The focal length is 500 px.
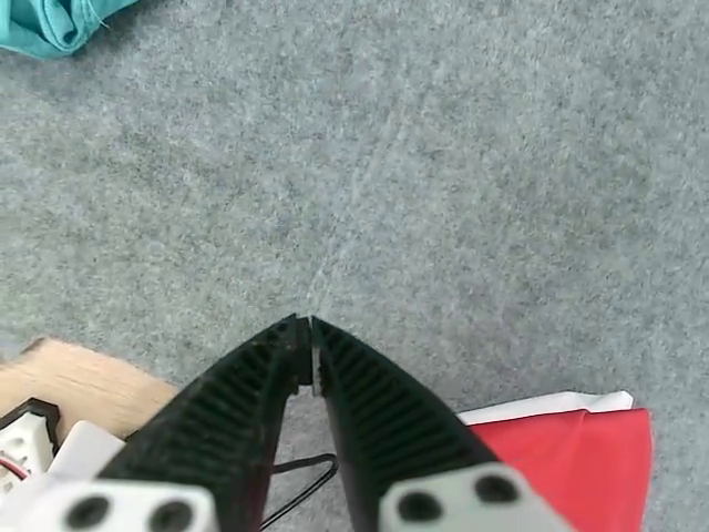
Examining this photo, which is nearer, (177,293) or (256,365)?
(256,365)

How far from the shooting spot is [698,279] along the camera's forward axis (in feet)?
1.018

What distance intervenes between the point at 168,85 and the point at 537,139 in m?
0.190

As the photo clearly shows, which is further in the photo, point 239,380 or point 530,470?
point 530,470

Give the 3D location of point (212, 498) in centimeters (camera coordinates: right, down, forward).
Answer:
(-2.0, 3.6, 7.5)

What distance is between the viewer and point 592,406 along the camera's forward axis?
0.946 ft

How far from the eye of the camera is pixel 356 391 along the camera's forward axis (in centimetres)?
10.5

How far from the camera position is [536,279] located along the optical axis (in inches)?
11.46

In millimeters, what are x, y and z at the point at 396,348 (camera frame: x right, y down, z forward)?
(28, 51, 284)

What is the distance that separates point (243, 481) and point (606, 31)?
286 millimetres

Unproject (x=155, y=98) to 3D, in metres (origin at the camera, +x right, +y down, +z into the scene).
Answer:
(-0.089, -0.075, 0.236)

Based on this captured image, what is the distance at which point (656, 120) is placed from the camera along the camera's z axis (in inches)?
11.08

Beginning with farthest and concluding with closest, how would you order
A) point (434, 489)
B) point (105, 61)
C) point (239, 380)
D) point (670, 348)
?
point (670, 348)
point (105, 61)
point (239, 380)
point (434, 489)

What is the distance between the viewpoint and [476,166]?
0.885 feet

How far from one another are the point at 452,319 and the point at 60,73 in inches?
9.11

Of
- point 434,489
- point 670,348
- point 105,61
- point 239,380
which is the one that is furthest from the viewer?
point 670,348

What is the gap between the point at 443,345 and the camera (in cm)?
29.0

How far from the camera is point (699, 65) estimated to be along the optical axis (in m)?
0.279

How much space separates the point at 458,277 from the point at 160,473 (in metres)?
0.223

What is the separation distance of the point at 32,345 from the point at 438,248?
21.3cm

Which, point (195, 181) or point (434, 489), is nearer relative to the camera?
point (434, 489)

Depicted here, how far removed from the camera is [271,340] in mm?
122

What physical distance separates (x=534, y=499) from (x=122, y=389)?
0.238 m
